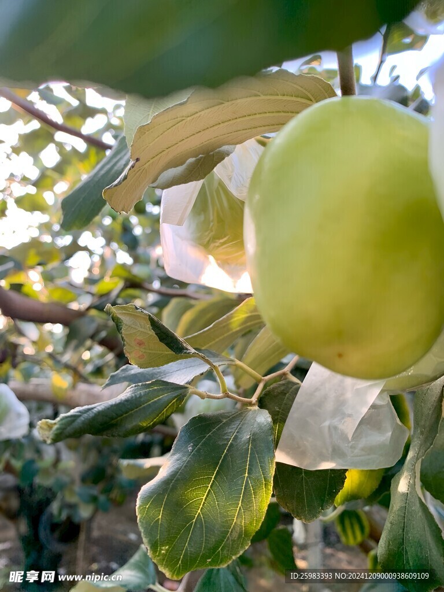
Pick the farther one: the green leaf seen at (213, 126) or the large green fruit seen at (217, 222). The large green fruit.
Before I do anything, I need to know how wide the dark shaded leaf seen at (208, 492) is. Approximately 5.3 cm.
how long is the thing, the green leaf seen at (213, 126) Approximately 10.8 cm.
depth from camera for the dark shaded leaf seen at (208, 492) Approximately 30.8 cm.
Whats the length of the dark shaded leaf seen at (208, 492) Approximately 8.8 cm.
